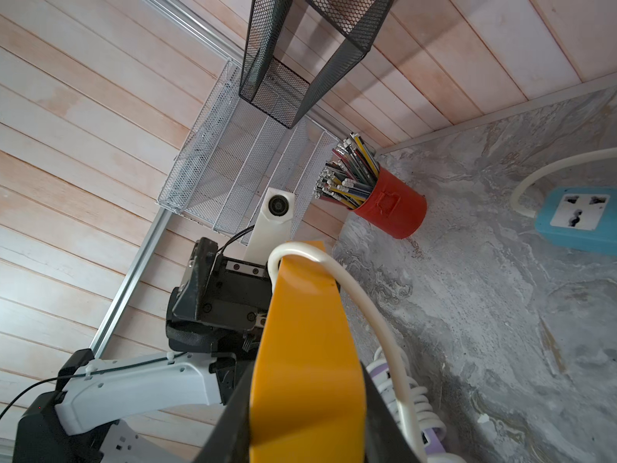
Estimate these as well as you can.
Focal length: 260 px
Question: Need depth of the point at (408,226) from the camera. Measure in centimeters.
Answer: Around 46.4 centimeters.

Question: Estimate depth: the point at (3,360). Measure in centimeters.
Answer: 58.0 centimeters from the camera.

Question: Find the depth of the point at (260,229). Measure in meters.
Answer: Roughly 0.261 meters.

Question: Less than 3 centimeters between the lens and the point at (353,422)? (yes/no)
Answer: No

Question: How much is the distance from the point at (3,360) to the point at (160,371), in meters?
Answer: The distance is about 0.593 meters.

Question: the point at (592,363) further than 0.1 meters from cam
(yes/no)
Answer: Yes

